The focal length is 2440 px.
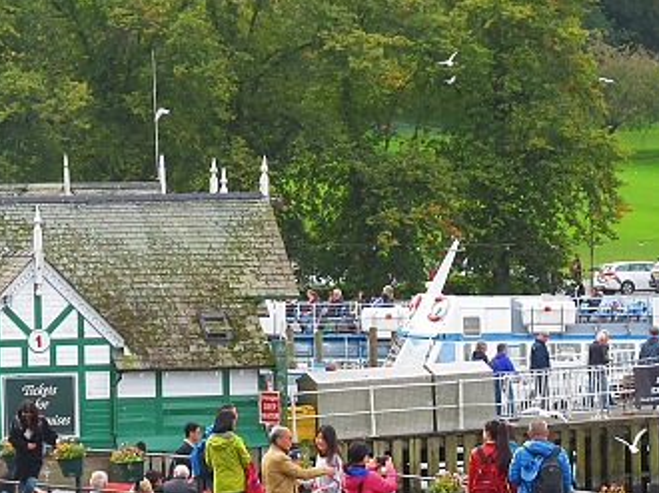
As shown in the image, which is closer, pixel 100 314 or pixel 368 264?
pixel 100 314

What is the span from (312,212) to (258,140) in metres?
2.74

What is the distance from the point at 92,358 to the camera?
52.8 meters

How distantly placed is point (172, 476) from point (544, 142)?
38.1 meters

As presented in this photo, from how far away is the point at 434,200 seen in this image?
7228cm

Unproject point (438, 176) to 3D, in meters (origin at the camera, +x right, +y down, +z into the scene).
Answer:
(3.21, -2.06, 72.05)

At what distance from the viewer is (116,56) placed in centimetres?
7454

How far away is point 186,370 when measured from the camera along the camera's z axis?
52.9 metres

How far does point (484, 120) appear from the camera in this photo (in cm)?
7518

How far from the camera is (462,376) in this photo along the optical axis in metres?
54.8

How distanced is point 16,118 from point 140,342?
802 inches

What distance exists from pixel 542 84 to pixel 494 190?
12.4 feet

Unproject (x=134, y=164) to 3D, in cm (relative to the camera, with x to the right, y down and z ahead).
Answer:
(-592, -249, 7415)

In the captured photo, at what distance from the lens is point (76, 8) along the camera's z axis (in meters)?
74.8

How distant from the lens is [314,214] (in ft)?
241

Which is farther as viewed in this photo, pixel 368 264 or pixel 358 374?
pixel 368 264

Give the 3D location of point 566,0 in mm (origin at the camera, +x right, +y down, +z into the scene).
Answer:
(7522, -7805, 77811)

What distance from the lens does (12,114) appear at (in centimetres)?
7089

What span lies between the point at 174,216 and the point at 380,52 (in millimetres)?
18728

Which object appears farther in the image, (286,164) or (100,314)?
(286,164)

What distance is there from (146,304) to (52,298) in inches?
87.8
